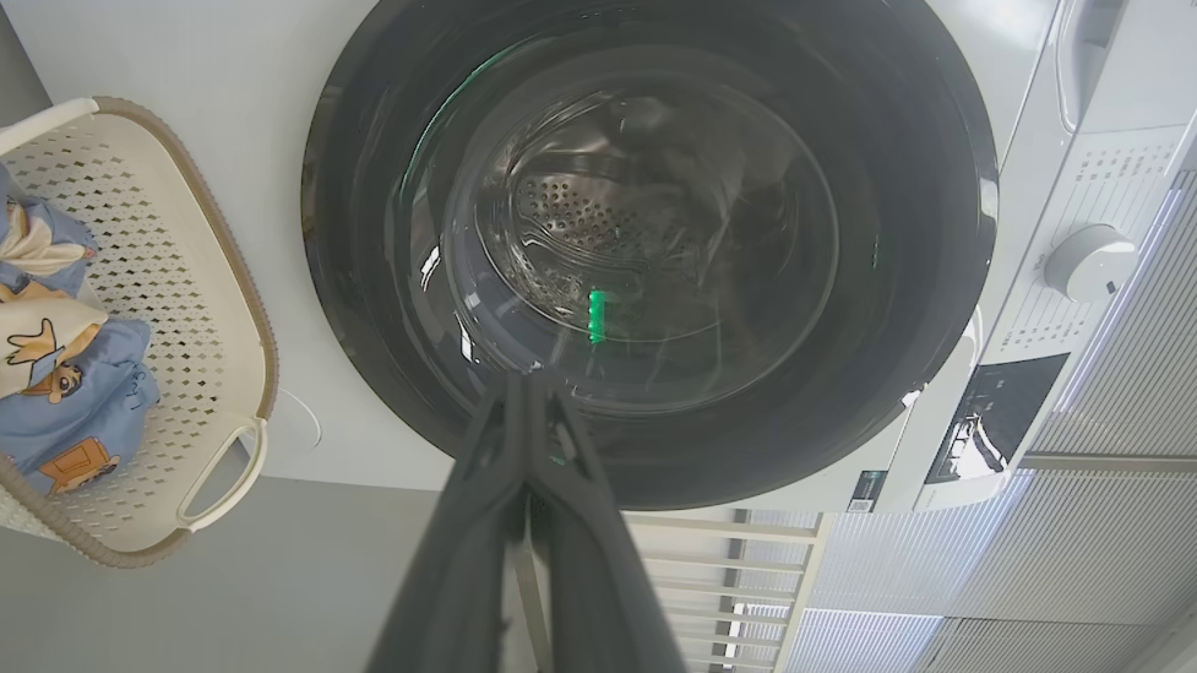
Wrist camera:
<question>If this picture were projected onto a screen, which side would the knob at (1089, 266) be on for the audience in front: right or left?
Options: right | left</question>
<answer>right</answer>
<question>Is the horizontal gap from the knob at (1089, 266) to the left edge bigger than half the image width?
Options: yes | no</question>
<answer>yes</answer>
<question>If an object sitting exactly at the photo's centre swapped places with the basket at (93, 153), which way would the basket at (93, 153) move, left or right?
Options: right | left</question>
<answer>right</answer>
